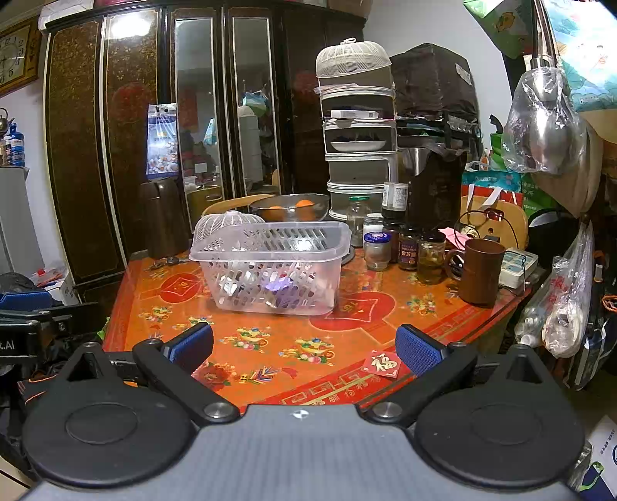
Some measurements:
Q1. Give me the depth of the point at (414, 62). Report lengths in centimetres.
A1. I'd say 101.2 centimetres.

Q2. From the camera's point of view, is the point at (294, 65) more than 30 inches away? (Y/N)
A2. Y.

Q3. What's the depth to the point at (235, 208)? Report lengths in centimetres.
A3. 123.9 centimetres.

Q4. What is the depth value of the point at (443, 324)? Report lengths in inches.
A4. The point at (443, 324) sits about 17.6 inches away.

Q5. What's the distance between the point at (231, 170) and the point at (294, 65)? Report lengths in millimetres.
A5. Straight line: 714 millimetres.

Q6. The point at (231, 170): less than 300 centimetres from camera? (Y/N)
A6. Y.

